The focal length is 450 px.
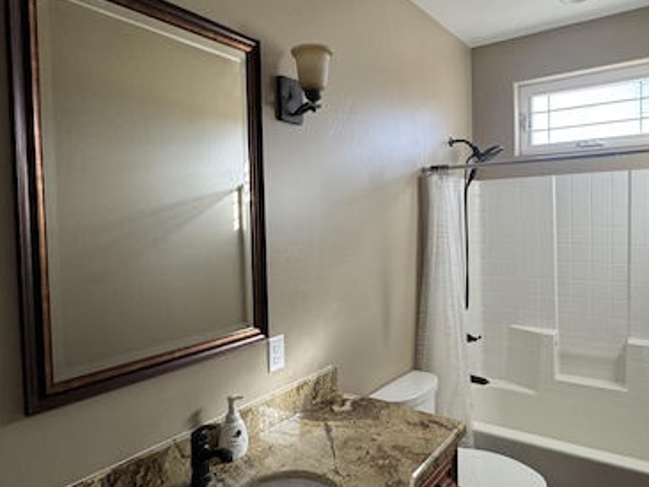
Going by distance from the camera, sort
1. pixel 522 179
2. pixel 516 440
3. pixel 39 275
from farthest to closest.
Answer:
pixel 522 179 > pixel 516 440 > pixel 39 275

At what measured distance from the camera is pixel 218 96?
131 centimetres

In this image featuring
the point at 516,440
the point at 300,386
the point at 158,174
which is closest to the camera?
the point at 158,174

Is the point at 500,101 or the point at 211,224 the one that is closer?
the point at 211,224

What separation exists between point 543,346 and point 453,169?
4.24 ft

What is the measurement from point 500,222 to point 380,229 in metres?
1.21

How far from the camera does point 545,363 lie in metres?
2.65

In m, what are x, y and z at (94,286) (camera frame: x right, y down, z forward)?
(-0.51, 0.09, 1.07)

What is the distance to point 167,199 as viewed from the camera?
47.3 inches

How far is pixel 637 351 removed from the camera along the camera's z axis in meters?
2.35

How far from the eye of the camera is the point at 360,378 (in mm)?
1902

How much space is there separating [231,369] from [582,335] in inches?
84.9

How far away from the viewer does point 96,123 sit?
1059mm

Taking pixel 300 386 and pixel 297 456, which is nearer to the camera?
pixel 297 456

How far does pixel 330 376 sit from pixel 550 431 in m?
1.73

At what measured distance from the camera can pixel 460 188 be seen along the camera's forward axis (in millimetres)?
2437

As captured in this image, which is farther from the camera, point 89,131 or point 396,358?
point 396,358

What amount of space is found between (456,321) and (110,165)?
1745 millimetres

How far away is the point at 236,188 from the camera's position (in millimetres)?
1360

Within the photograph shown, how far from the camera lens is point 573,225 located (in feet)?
8.34

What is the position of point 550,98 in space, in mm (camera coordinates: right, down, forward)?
(1412, -904, 2661)

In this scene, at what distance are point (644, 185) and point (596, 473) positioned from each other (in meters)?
1.50

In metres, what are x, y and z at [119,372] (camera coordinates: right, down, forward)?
(-0.47, 0.30, 1.10)
